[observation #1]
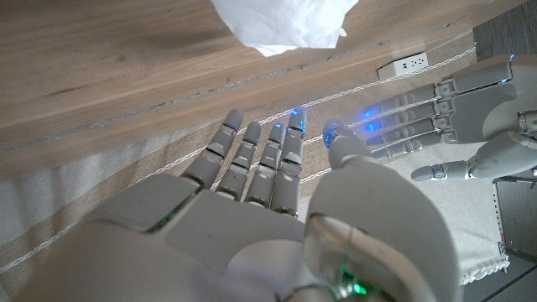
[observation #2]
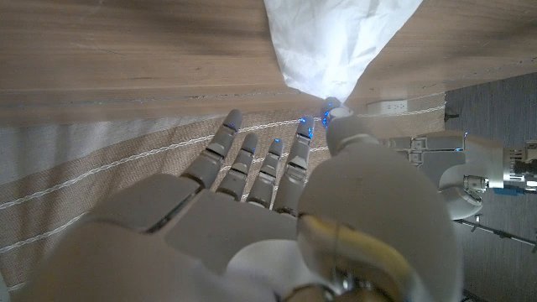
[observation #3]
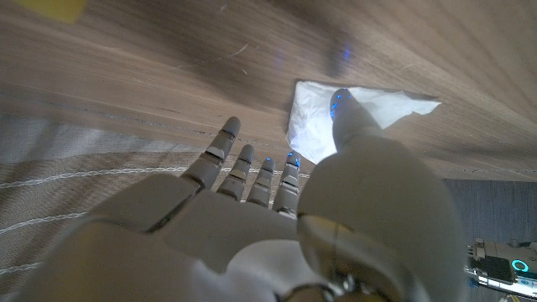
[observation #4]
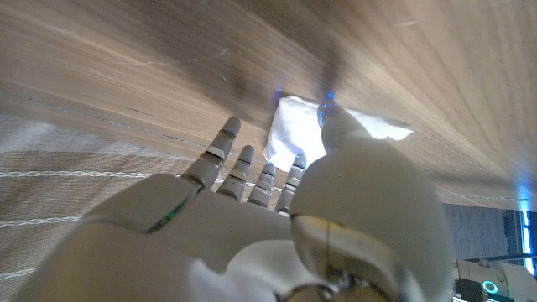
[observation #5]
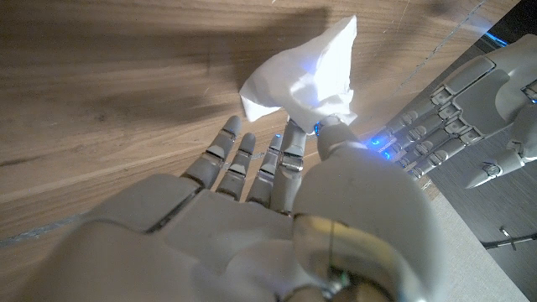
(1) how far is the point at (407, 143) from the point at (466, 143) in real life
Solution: Approximately 6.4 cm.
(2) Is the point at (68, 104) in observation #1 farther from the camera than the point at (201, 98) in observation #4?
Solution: Yes.
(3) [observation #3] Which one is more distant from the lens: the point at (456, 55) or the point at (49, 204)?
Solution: The point at (49, 204).
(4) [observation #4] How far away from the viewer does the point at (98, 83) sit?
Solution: Approximately 18.2 cm.
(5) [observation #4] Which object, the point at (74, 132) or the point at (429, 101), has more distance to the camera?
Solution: The point at (74, 132).
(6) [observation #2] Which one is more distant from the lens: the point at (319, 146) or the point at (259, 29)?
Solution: The point at (319, 146).
